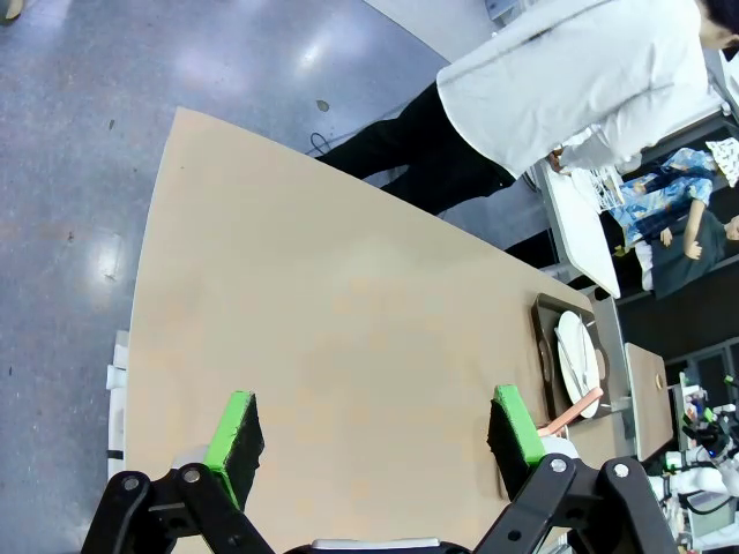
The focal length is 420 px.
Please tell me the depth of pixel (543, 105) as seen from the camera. 79 centimeters
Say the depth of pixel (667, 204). 159 centimeters
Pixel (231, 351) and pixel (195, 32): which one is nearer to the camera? Pixel (231, 351)
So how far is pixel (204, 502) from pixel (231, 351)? 31 centimeters
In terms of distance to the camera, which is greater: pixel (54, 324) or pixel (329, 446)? Pixel (54, 324)
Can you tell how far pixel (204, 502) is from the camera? 8 centimeters
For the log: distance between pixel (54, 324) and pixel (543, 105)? 132 centimeters
